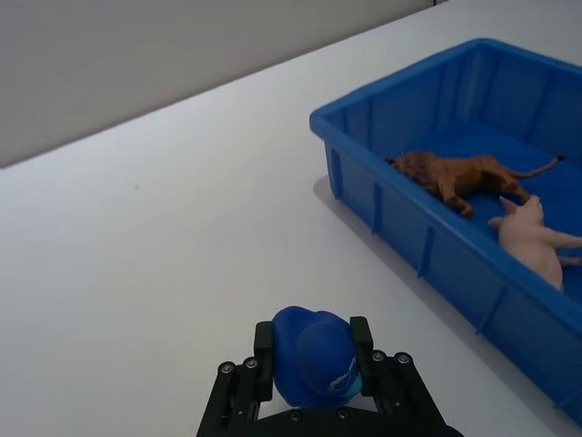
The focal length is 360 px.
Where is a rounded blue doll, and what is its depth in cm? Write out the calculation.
Position in the image: (311, 361)
Endpoints: (274, 358), (357, 355)
Span in the image = sqrt((357 - 274)^2 + (358 - 355)^2) = 83 px
Real span ≈ 3.5 cm
Distance = focal length * real span / span in the image = 360 * 3.5 / 83 = 15.2 cm
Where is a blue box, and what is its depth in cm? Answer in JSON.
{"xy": [436, 250], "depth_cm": 19.4}
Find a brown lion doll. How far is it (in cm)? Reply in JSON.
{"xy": [459, 172], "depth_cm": 24.5}
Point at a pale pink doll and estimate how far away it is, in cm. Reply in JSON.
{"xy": [536, 247], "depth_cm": 19.6}
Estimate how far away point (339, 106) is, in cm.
24.4
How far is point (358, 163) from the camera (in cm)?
21.1
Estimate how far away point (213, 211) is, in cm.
28.5
